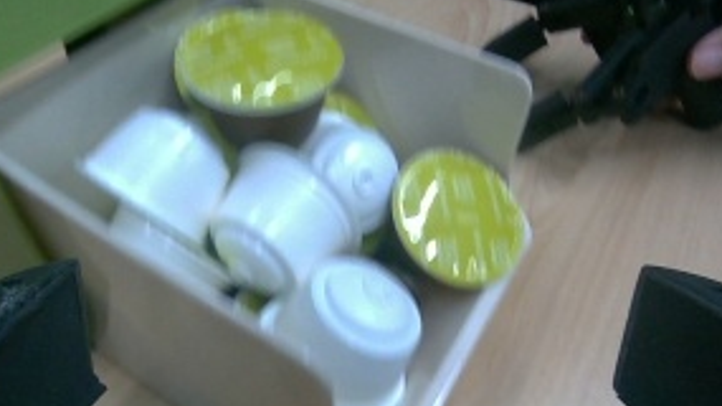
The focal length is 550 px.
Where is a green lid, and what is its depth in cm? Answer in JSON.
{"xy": [457, 211], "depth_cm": 19.8}
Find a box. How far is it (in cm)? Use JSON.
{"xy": [191, 346], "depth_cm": 15.6}
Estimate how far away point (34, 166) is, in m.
0.181
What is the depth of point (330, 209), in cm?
17.5
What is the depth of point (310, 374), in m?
0.118
